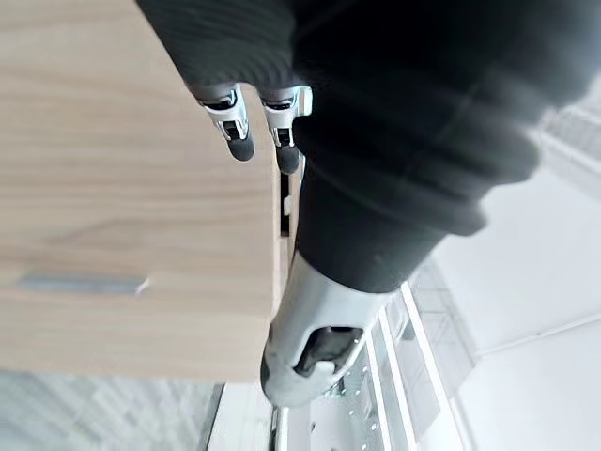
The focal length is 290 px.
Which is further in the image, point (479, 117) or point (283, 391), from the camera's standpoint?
point (283, 391)

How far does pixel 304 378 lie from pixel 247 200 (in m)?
0.284

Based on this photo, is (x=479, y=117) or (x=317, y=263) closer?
(x=479, y=117)

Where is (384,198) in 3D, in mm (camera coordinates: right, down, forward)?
(15, -8, 56)

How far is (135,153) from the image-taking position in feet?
1.023

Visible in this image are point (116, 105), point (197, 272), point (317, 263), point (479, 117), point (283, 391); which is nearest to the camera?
point (479, 117)

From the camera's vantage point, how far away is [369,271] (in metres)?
0.066

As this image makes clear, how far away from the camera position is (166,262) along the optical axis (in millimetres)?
417

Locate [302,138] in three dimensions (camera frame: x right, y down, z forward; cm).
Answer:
(-0.1, -2.2, 6.1)

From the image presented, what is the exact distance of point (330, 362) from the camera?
8.6cm

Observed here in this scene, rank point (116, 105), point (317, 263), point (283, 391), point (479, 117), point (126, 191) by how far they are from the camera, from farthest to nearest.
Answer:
1. point (126, 191)
2. point (116, 105)
3. point (283, 391)
4. point (317, 263)
5. point (479, 117)

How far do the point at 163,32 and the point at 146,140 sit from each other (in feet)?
0.872

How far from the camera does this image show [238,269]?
0.421m

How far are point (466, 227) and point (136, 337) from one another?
0.617 metres

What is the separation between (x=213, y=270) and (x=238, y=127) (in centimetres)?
29.5

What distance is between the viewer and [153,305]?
47.7 cm

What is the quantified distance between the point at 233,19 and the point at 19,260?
543 mm

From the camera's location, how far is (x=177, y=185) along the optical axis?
33.7 cm

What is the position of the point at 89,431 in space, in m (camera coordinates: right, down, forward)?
(-0.798, 0.700, 1.079)

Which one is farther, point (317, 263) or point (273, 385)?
point (273, 385)

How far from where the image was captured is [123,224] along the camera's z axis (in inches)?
14.81

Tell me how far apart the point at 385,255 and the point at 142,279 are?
1.519 ft

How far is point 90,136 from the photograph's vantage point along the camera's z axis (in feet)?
0.986
